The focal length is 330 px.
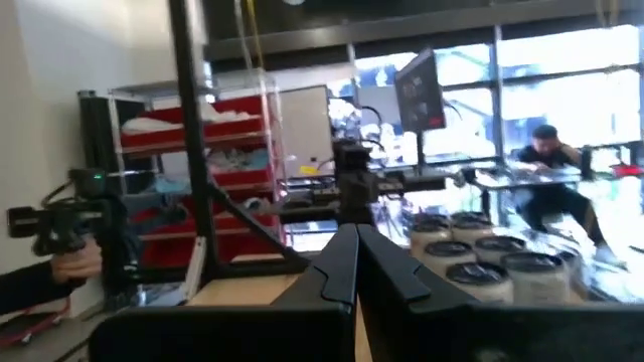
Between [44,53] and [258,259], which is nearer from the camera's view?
[258,259]

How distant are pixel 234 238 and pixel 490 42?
10.408 feet

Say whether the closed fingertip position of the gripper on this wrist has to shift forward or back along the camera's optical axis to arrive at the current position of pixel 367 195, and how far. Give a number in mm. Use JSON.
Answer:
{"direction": "forward", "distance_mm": 462}

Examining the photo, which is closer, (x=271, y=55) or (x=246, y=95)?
(x=246, y=95)

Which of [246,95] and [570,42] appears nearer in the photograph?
[246,95]

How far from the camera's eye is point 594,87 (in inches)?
132.06

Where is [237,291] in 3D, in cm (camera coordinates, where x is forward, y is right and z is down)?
(71.3, -19.7, 24.1)

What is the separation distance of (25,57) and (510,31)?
4232 mm

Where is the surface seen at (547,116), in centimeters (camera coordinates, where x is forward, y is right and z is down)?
(341.6, 231.8, -68.7)

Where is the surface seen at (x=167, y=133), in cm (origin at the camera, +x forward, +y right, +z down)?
(286.4, -141.5, -42.3)

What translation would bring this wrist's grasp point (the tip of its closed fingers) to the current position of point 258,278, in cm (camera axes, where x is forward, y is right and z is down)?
(66.9, -17.8, 21.3)

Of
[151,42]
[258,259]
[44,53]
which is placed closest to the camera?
[258,259]

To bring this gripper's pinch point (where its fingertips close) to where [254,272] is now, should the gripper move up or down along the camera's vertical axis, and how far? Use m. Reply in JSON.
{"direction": "down", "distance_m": 0.203}

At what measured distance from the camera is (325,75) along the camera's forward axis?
11.394 ft

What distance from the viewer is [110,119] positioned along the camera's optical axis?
278.9 centimetres

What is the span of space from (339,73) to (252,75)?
0.967 m

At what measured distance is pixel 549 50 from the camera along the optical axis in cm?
332.0

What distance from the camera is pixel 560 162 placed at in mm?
2711

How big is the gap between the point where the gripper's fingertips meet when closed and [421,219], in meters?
0.431

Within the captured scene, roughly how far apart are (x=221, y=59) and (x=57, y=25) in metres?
1.369

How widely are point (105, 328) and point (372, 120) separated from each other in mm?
3498

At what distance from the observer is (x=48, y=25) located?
8.144 feet

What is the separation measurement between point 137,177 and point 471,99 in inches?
136.74

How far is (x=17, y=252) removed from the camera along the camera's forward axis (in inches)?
101.97

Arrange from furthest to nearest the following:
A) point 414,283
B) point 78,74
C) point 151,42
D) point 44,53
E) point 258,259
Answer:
point 151,42
point 78,74
point 44,53
point 258,259
point 414,283

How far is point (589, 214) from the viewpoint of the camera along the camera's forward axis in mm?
2749

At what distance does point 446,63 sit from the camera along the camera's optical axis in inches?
134.86
